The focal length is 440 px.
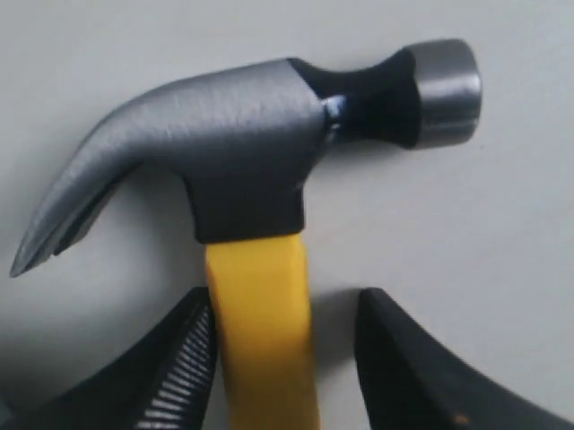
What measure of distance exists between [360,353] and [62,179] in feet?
0.276

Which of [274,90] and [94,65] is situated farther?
[94,65]

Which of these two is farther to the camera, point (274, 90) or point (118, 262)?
point (118, 262)

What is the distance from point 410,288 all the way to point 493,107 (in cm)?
5.4

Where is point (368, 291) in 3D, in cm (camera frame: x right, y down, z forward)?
(2.1, 2.4, 11.4)

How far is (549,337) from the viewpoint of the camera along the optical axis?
0.128m

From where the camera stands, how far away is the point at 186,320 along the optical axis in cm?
9.5

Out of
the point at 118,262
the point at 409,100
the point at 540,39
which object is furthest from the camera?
the point at 118,262

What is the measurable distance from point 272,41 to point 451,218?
0.069 m

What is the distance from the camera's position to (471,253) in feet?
0.409

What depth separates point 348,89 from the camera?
94mm

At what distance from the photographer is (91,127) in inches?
4.99

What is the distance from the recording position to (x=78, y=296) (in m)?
0.138

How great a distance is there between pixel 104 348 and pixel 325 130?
10.1cm

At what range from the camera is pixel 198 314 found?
3.89 inches

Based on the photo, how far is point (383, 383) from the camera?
9.5 centimetres

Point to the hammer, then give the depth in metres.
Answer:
(256, 170), 0.096 metres

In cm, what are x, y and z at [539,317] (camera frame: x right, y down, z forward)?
(7.2, 3.4, 12.7)
